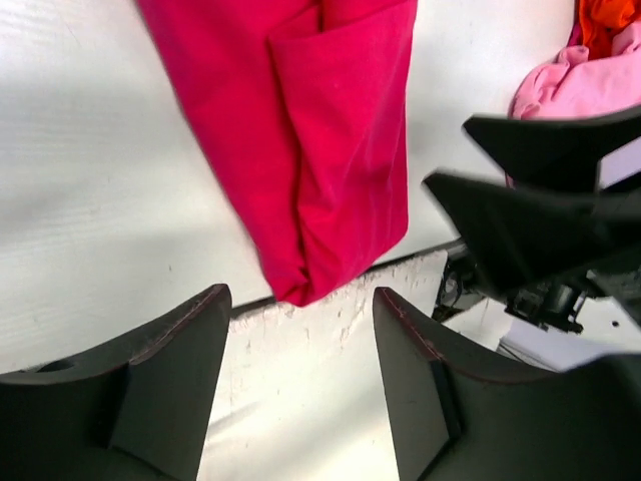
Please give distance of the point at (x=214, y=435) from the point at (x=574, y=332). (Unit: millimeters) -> 412 millimeters.
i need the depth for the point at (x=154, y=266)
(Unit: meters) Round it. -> 0.23 meters.
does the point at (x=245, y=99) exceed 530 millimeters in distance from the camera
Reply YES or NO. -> NO.
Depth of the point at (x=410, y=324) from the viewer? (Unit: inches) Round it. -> 4 inches.
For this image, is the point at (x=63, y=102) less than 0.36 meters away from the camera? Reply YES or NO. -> YES.
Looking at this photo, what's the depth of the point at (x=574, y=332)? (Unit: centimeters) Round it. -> 45 centimeters.
